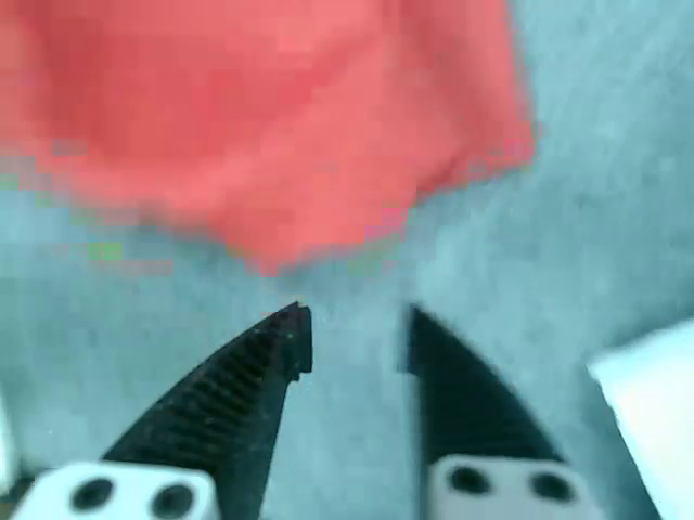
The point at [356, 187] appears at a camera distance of 8 inches.
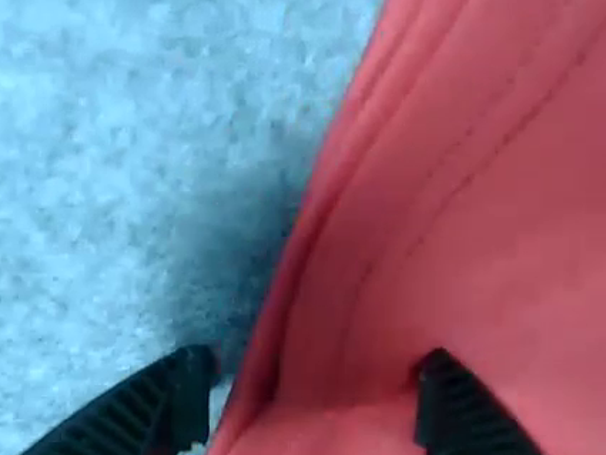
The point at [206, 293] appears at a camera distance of 4 inches.
